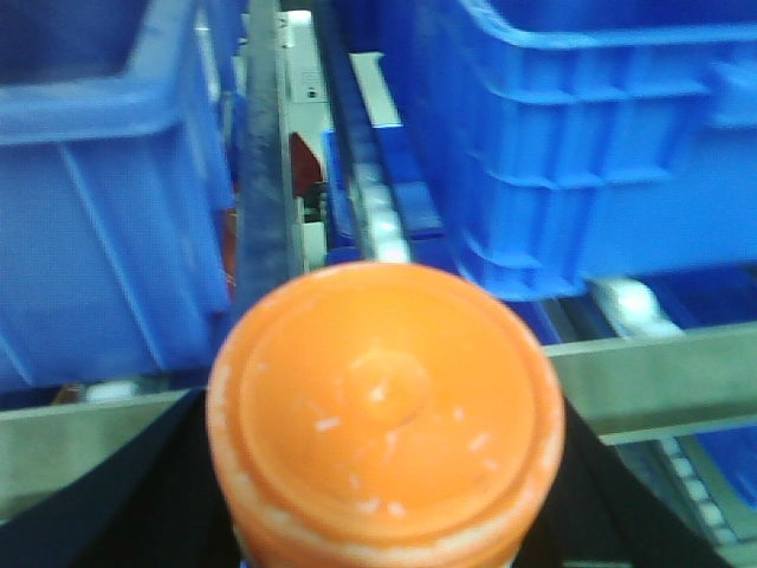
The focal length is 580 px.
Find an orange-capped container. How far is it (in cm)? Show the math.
Pixel: (386, 401)
Edges: (208, 414), (563, 414)
Size in the image = 563 - 208 = 355 px
Physical size ≈ 4.9 cm
Distance = focal length * physical size / size in the image = 580 * 4.9 / 355 = 8.0 cm
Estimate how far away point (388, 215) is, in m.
0.435
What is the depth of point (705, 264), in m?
0.370
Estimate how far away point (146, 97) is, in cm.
21.4
